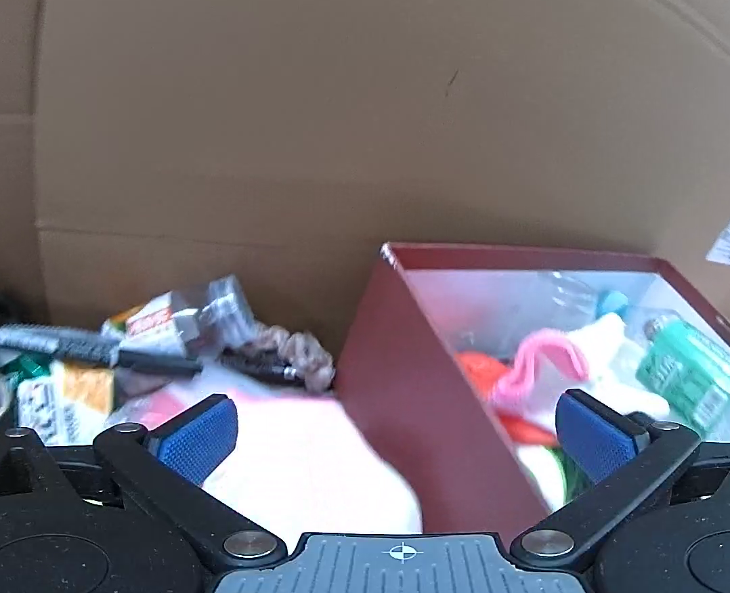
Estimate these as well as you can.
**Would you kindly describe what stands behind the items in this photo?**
Plain brown cardboard stands behind the items.

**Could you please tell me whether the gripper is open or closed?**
It is open.

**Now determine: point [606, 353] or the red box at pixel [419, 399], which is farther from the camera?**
point [606, 353]

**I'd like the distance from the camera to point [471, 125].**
about 266 millimetres

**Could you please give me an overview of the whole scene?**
An open gripper with blue pads faces a dark red, open-topped box with a pale interior, which holds a green can, a white fabric item with a pink edge and other things. To the left is a pile of mixed items, including a black pen-like object and small packages, with a white item in front. Brown cardboard forms the backdrop.

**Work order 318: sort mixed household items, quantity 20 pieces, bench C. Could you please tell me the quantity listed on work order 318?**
The quantity listed is 20 pieces.

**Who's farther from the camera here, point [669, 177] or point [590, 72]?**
point [669, 177]

